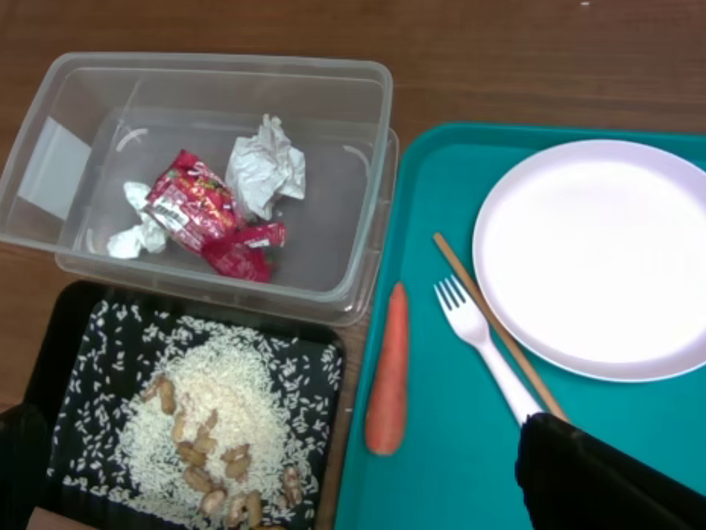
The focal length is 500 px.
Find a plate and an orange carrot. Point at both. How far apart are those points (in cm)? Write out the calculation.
Plate: at (620, 258), depth ≈ 37.1 cm
Orange carrot: at (390, 384), depth ≈ 36.9 cm
Offset in the image plane ≈ 19.9 cm
Depth offset = 37.1 − 36.9 = 0.2 cm
Straight-line distance = √(offset in the image plane² + depth offset²) = √(19.9² + 0.2²) = 19.9 cm
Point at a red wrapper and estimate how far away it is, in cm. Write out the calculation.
Location: (190, 205)
Edges: (160, 178), (269, 265)
Apparent size = √((269 − 160)² + (265 − 178)²) = 139 px
Actual size ≈ 12.1 cm
Depth = focal length × actual size ÷ apparent size = 500 × 12.1 ÷ 139 = 43.5 cm
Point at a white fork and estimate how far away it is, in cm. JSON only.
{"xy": [463, 316], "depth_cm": 38.3}
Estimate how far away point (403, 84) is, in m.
0.470
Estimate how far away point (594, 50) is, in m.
0.433
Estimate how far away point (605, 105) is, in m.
0.415
